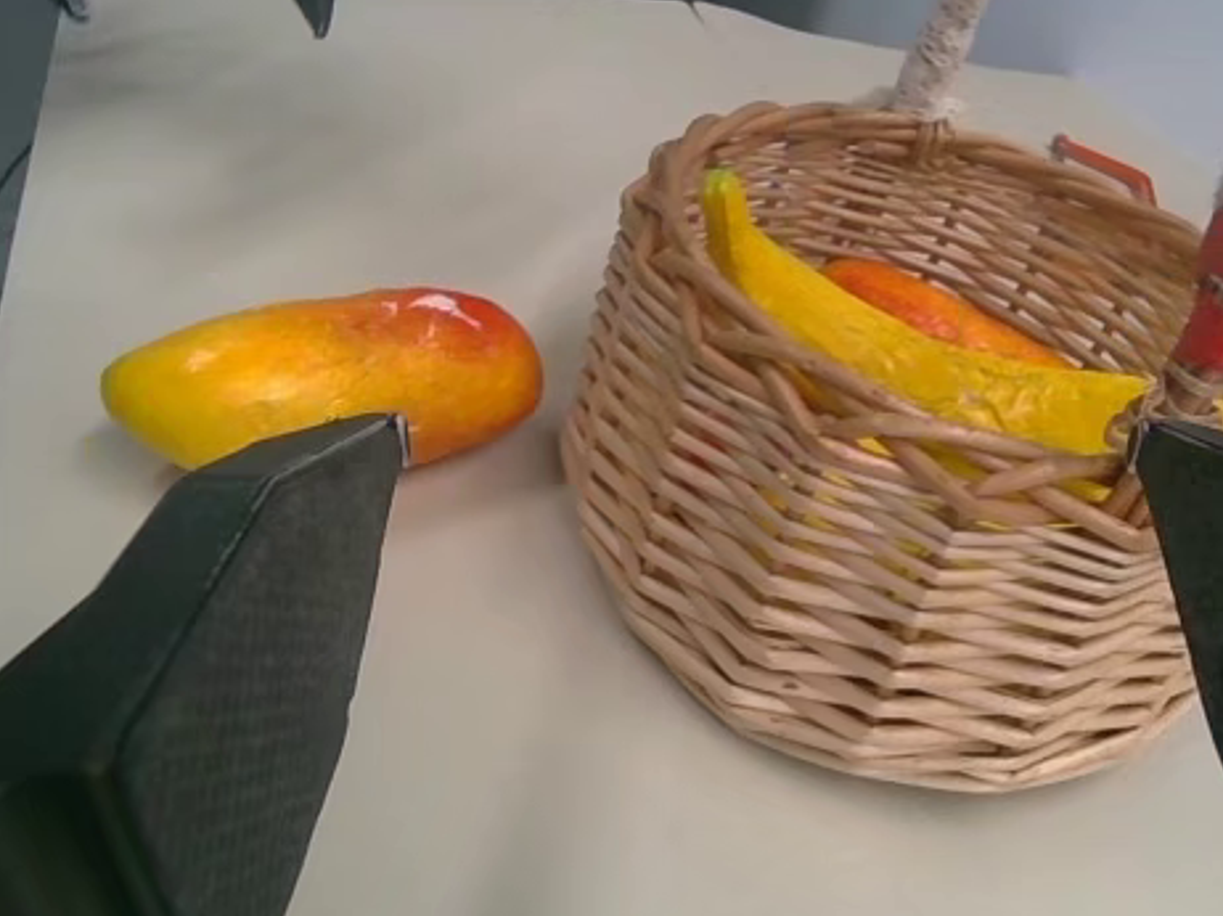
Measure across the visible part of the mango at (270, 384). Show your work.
True span ≈ 10.8 cm
Opposite edges: (101, 395), (540, 368)
Span in the image = √((540 − 101)² + (395 − 368)²) = 440 px
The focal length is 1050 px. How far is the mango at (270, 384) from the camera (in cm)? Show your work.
Distance = focal length × true span / span in the image = 1050 × 10.8 / 440 = 25.8 cm
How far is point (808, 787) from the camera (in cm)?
25.2
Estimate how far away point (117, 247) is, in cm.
34.0
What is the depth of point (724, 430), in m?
0.223
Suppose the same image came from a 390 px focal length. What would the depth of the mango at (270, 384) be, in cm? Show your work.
Distance = focal length × true span / span in the image = 390 × 10.8 / 440 = 9.6 cm
